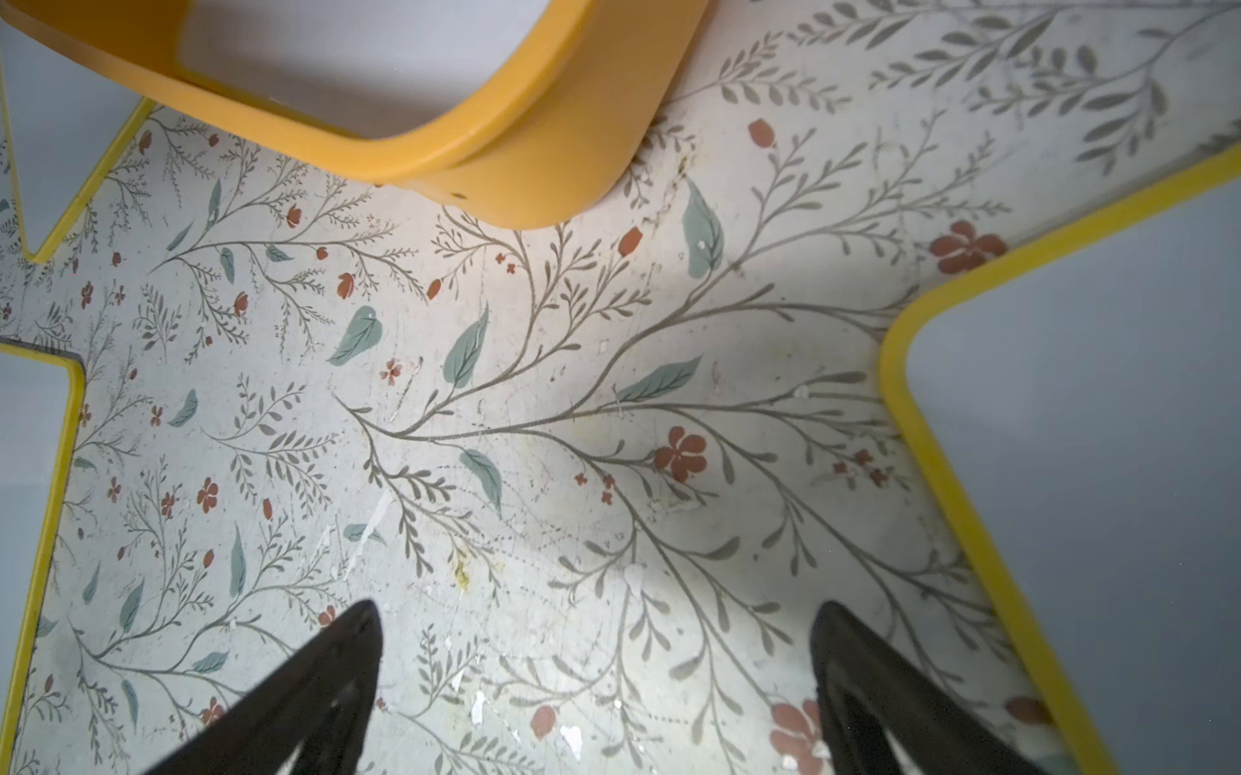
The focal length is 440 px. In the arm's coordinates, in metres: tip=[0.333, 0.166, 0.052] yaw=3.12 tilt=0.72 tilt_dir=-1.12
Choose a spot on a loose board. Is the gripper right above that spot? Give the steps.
Loose board: at (1089, 436)
Where the gripper would land: (655, 580)
Error right in the picture: about 0.105 m
Error up in the picture: about 0.040 m
Picture right, in the arm's axes = (cos(yaw), sin(yaw)) = (cos(3.12), sin(3.12)) = (-1.000, 0.022)
Picture up, in the arm's axes = (-sin(yaw), cos(yaw)) = (-0.022, -1.000)
Move = error right * picture right + error up * picture up = 0.105 * (-1.000, 0.022) + 0.040 * (-0.022, -1.000) = (-0.106, -0.038) m
New position = tip + move = (0.333, 0.166) + (-0.106, -0.038) = (0.227, 0.128) m
Length of the move = sqrt((-0.106)^2 + (-0.038)^2) = 0.113 m
Lined up (within 0.02 m)? 0.113 >= 0.02, so no
